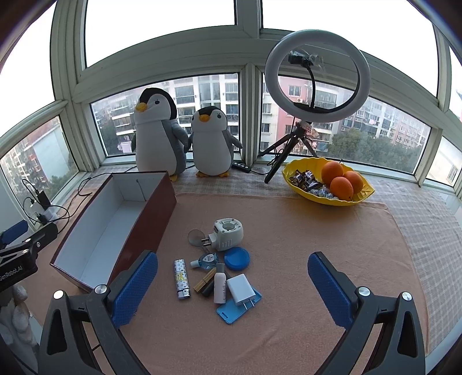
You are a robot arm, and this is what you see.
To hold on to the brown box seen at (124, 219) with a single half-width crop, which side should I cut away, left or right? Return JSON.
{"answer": "right"}
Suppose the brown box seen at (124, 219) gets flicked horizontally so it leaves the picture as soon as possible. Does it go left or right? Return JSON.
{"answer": "left"}
